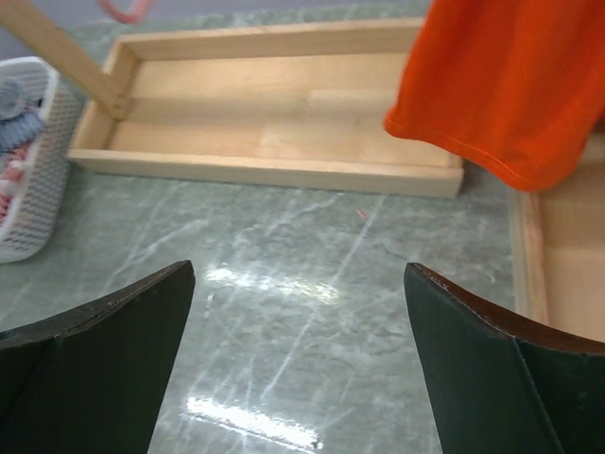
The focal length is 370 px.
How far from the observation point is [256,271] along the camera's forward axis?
0.484 metres

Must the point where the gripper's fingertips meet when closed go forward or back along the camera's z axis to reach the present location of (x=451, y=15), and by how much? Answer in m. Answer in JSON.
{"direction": "forward", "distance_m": 0.070}

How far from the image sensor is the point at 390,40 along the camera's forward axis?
51.8 centimetres

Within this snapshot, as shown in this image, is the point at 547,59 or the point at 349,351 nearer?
the point at 547,59

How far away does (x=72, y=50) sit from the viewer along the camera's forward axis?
0.522m

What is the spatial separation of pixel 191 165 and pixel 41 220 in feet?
0.857

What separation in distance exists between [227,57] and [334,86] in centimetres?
20.0

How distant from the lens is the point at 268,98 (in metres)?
0.565

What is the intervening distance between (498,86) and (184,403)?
465 mm

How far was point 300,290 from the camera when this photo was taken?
18.16 inches

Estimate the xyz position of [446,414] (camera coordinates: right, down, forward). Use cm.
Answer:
(3.9, 5.4, 10.5)

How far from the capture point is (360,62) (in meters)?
0.546

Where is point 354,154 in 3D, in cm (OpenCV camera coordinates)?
(5.9, -9.4, 49.8)

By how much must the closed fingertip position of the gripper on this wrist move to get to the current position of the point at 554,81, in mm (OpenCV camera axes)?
(155, -106, 76)

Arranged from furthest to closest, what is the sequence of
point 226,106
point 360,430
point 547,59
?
point 226,106
point 360,430
point 547,59

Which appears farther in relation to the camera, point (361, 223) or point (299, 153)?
point (299, 153)

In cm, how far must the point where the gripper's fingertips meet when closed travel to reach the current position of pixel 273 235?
34.8

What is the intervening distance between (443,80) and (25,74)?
714 millimetres

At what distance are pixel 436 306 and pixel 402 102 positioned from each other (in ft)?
0.730

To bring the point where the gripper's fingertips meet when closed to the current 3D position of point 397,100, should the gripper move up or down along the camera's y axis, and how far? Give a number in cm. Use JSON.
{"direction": "up", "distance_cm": 11.9}

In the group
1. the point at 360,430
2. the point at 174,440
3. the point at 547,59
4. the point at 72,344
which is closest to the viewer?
the point at 72,344

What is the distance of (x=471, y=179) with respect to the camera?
1.491 ft

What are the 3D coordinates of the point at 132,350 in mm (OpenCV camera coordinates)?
(-48, 34, 101)

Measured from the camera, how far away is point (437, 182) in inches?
16.60

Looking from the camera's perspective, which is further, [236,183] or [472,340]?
[236,183]

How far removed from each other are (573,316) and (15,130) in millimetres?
747

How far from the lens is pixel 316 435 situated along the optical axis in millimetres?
404
